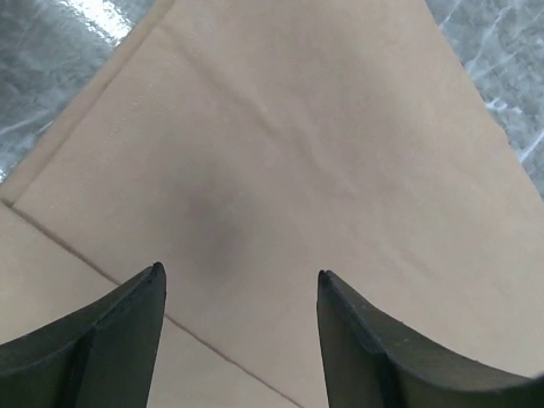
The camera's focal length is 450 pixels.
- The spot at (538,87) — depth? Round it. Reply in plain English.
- The range from the camera to the spot at (538,87) is 32 centimeters.
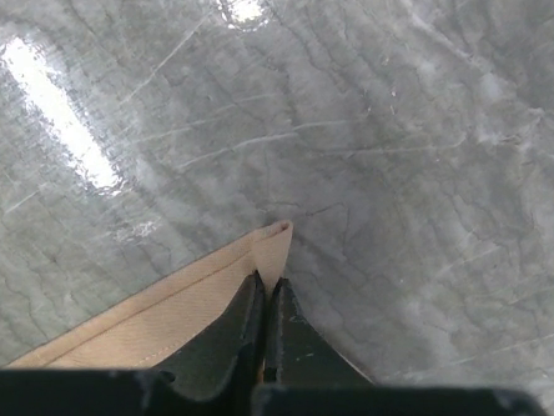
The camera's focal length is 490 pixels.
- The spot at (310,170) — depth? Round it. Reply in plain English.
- The range from the camera to the spot at (310,170) is 14 centimeters.
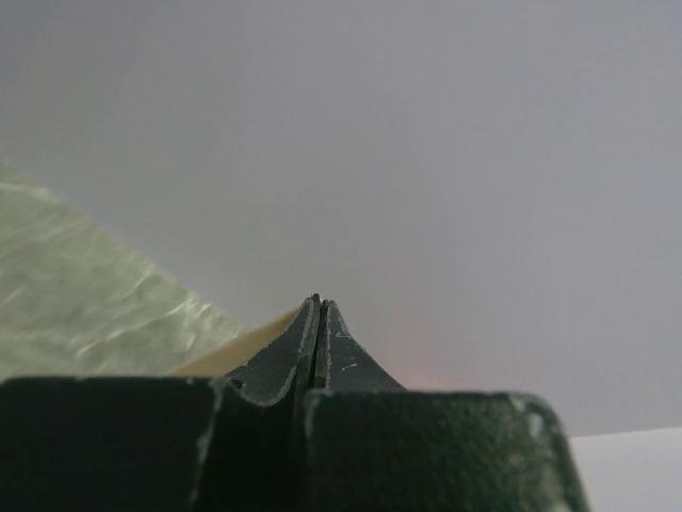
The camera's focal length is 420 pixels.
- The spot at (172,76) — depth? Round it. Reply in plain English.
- The range from the camera to the spot at (172,76) is 39 centimeters.
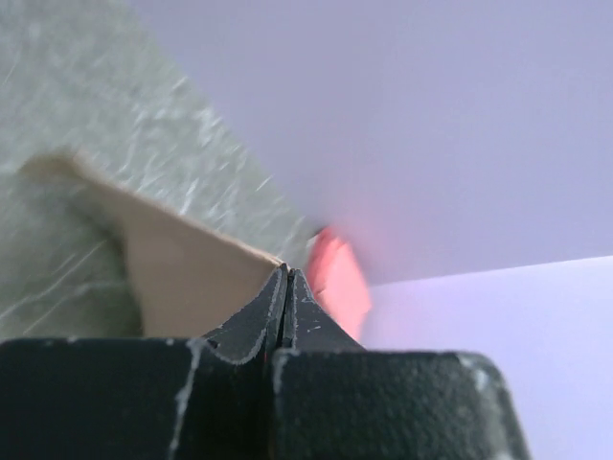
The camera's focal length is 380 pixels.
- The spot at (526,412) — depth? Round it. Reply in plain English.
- The range from the camera to the spot at (526,412) is 77 centimeters.
